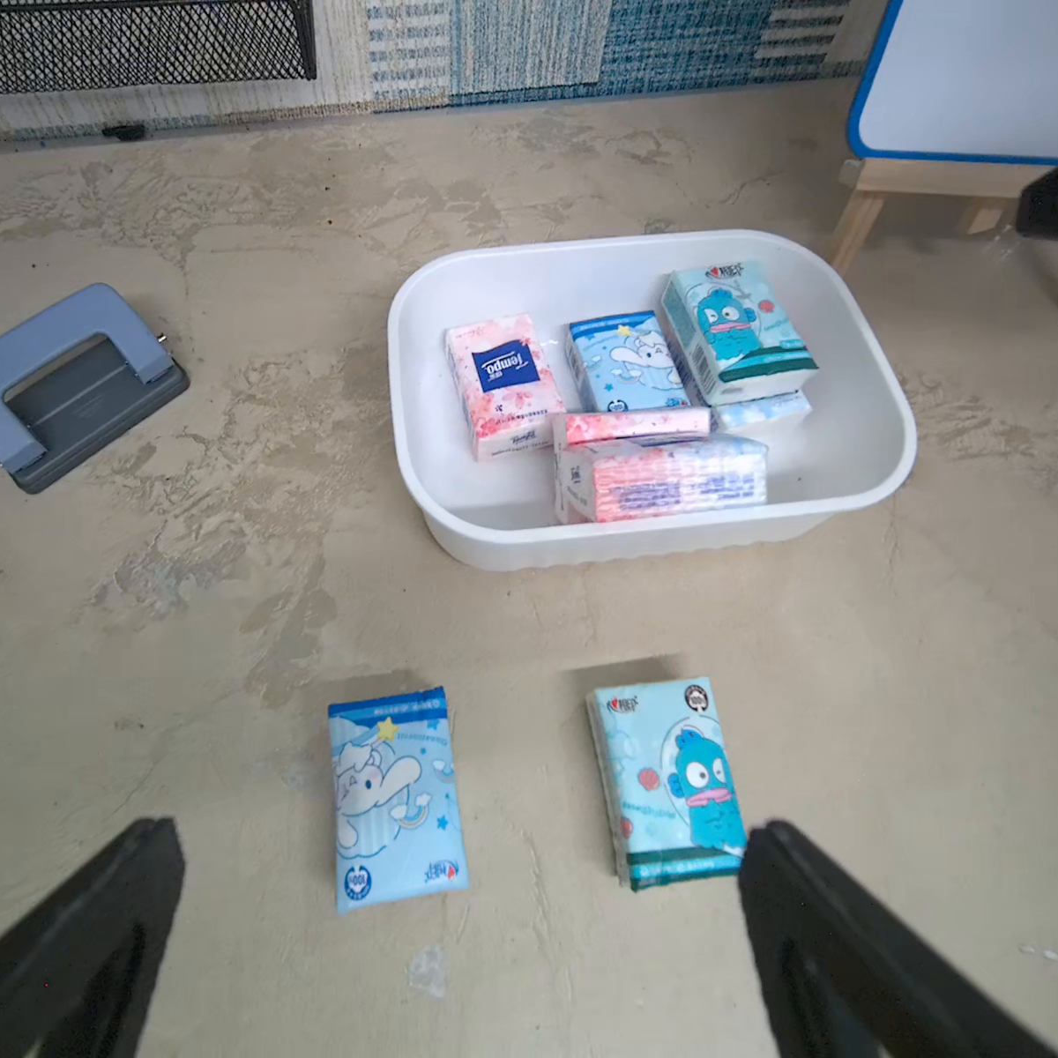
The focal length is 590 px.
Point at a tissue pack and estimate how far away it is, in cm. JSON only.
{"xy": [390, 736], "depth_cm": 24.6}
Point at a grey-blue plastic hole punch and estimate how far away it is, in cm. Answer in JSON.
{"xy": [48, 424], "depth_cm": 32.6}
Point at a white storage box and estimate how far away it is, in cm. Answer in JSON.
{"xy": [842, 460], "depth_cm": 31.1}
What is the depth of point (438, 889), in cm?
22.5
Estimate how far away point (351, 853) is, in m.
0.227
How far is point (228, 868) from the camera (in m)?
0.249
